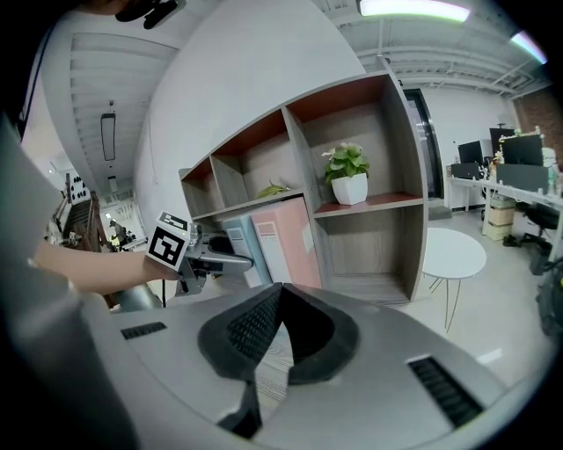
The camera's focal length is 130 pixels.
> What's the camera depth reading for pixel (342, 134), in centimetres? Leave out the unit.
33.3
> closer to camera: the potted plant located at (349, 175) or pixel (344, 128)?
potted plant located at (349, 175)
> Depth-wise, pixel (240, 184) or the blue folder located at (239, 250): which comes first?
blue folder located at (239, 250)
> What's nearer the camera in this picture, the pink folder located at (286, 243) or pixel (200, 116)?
pink folder located at (286, 243)
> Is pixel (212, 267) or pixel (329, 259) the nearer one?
pixel (212, 267)
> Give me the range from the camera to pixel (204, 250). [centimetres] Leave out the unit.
22.1
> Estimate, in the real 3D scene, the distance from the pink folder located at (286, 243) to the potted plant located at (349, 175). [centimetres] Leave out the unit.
19.9
